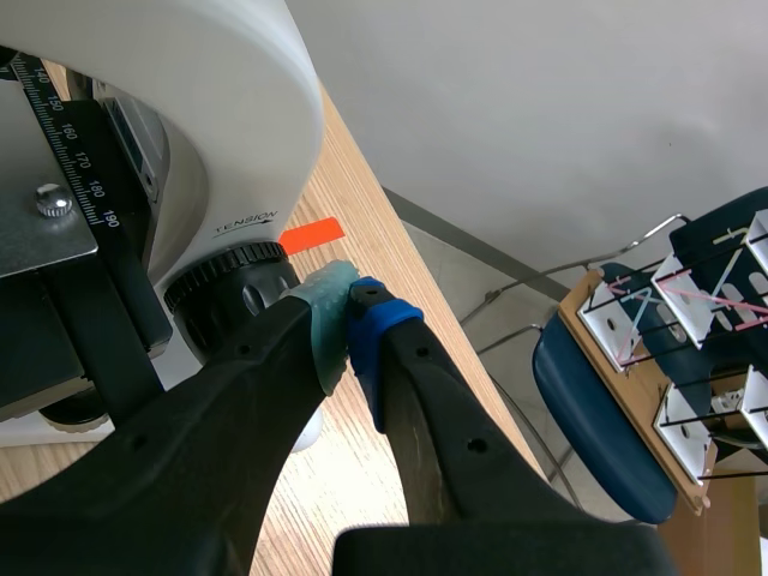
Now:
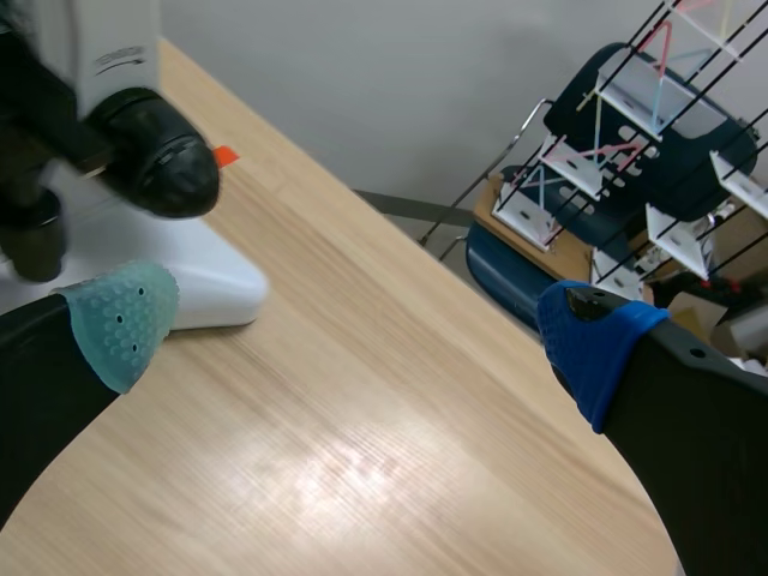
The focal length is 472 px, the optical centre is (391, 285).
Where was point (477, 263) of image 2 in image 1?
[543, 360]
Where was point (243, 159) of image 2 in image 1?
[345, 235]
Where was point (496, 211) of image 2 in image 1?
[582, 312]
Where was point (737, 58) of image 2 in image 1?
out of view
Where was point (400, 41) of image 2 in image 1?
[550, 102]
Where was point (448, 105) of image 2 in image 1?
[574, 177]
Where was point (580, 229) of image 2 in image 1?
[665, 360]
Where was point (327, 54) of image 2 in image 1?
[471, 92]
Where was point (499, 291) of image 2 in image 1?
[555, 399]
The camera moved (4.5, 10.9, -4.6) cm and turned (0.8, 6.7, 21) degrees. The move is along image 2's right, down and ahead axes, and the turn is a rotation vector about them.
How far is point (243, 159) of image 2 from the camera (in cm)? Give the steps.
Same point in image 1: (345, 235)
Lens distortion: small
With the camera's turn undone = (345, 235) rotated by (-0.8, -6.7, -21) degrees = (276, 271)
Shift in y = 271 - 159 = 112 px
Pixels from centre = 271 - 285 = -14 px
Depth = (focal length × move down - pixels from centre × move ahead) / shift = (472 × 10.9 - (-14) × (-4.6)) / 112 = (5144.8 - 64.4) / 112 = 5080.4 / 112 = 45.4 cm
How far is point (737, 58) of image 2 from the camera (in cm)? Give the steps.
Same point in image 1: out of view, so can't triangulate
Estimated depth ≈ 103.6 cm
